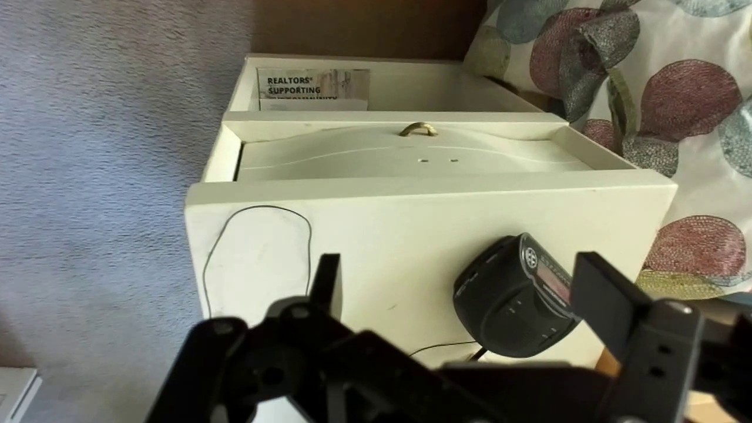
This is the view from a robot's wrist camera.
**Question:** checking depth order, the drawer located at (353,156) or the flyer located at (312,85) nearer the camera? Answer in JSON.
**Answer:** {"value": "drawer"}

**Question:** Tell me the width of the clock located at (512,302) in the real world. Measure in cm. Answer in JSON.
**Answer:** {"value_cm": 11.1}

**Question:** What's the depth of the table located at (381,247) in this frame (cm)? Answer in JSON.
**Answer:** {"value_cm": 39.0}

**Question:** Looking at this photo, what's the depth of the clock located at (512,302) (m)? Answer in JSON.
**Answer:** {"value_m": 0.392}

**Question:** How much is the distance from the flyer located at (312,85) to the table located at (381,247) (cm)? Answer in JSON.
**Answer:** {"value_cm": 62.2}

